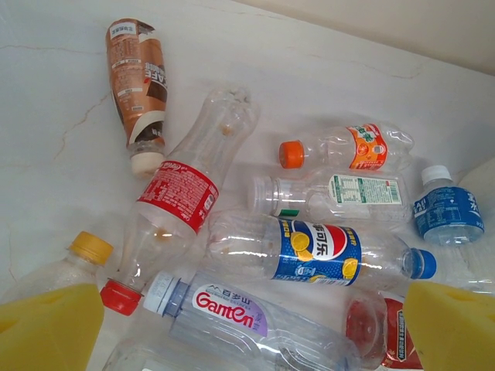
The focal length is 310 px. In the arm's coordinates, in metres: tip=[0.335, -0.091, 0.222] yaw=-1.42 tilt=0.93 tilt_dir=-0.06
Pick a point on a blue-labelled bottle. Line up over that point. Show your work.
Blue-labelled bottle: at (447, 218)
Where the gripper would land: (200, 318)
Error right in the image ≈ 0.250 m
Error up in the image ≈ 0.096 m
Image right, in the arm's axes = (cos(yaw), sin(yaw)) = (cos(-1.42), sin(-1.42)) = (0.150, -0.989)
Image up, in the arm's axes = (-sin(yaw), cos(yaw)) = (0.989, 0.150)
Move = error right × image right + error up × image up = 0.250 × (0.150, -0.989) + 0.096 × (0.989, 0.150) = (0.132, -0.233) m
Target = tip + move = (0.335, -0.091) + (0.132, -0.233) = (0.467, -0.324) m
Distance to move = √(0.132² + (-0.233)²) = 0.268 m
Already lined up (within 0.02 m)? 0.268 ≥ 0.02, so no
